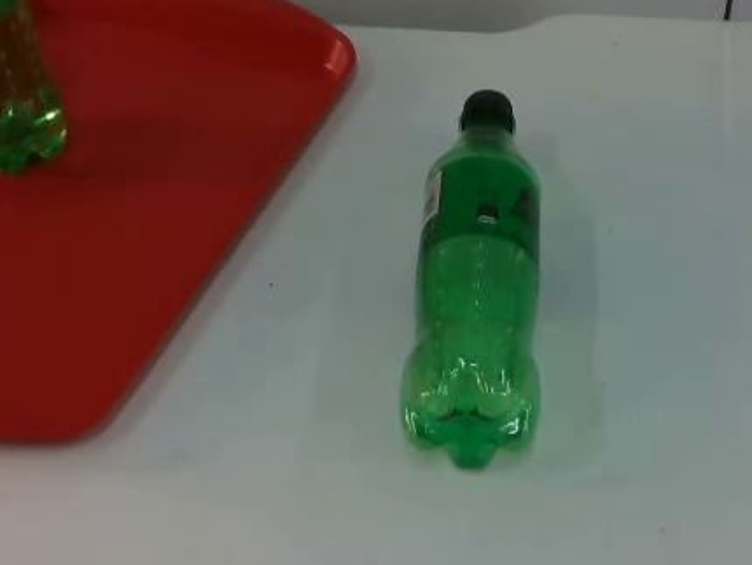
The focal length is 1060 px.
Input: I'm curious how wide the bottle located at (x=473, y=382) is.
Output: About 5.6 cm
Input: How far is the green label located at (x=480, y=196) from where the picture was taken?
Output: About 51.4 cm
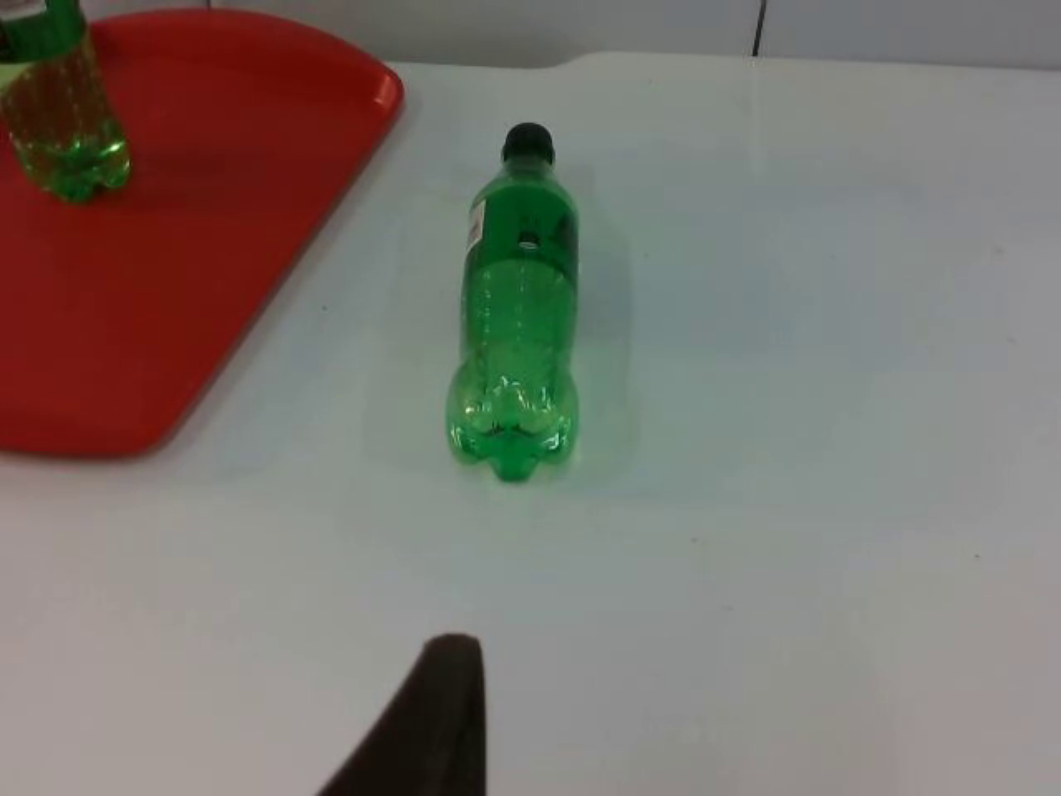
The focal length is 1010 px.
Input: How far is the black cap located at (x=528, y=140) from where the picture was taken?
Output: About 59.6 cm
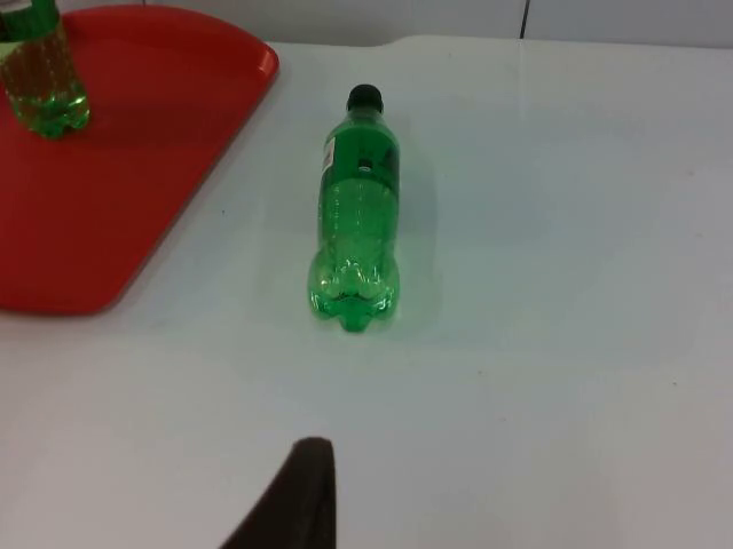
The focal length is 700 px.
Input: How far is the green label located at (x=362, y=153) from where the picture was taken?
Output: About 51.4 cm
